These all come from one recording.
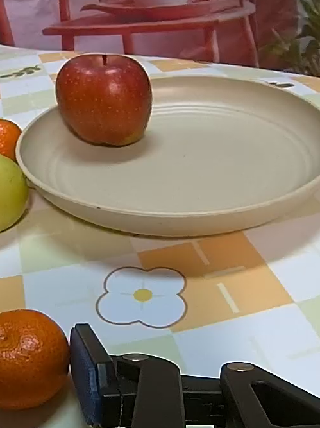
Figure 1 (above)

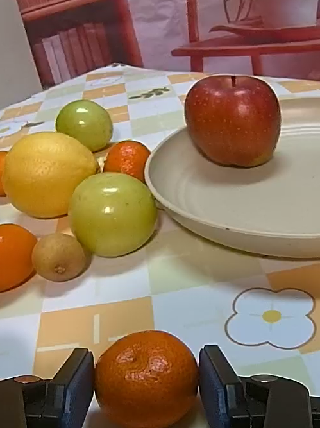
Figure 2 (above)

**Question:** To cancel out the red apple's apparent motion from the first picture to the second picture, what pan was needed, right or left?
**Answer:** right

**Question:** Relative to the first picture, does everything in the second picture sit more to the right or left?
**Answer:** right

